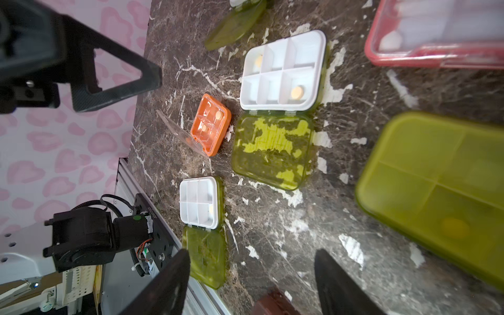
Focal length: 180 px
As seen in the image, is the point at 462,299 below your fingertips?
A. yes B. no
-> A
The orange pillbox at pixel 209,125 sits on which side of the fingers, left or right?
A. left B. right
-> A
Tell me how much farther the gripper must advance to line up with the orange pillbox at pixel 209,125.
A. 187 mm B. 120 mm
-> A
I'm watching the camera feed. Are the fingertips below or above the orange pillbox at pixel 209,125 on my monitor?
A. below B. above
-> A
